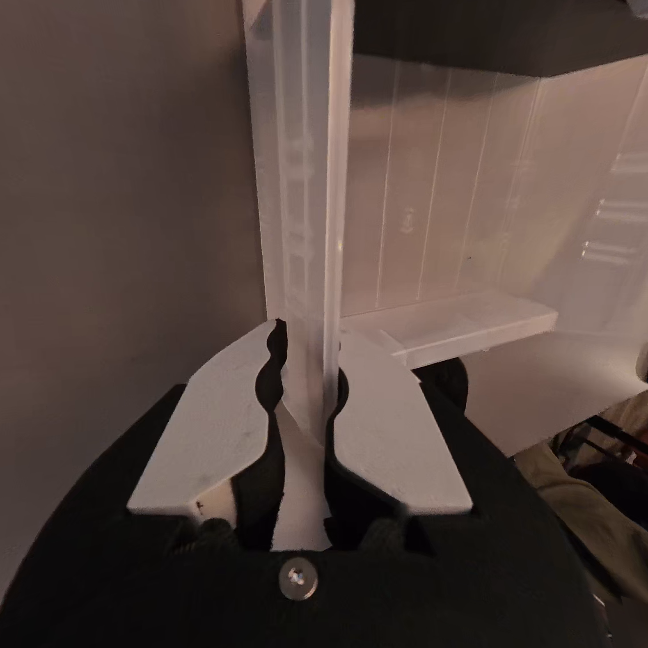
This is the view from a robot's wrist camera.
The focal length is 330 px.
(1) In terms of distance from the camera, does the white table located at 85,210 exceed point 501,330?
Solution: No.
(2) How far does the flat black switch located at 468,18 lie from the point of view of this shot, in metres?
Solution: 0.136 m.
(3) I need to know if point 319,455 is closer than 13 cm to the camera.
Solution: No.
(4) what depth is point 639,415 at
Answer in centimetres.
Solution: 267.0 cm.
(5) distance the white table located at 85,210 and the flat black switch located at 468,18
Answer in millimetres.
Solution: 167 mm.
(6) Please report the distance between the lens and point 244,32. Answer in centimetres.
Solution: 14.2 cm.
